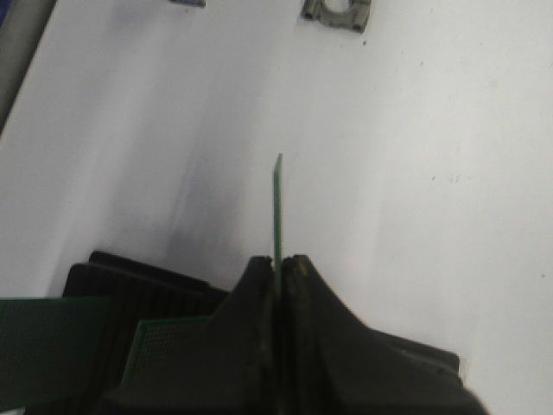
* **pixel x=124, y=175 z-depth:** 13 inches
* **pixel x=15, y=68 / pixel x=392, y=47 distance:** 12 inches
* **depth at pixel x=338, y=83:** 13 inches
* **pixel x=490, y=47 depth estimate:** 13 inches
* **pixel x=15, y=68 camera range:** 14 inches
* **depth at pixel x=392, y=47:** 14 inches
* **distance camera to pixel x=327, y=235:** 12 inches
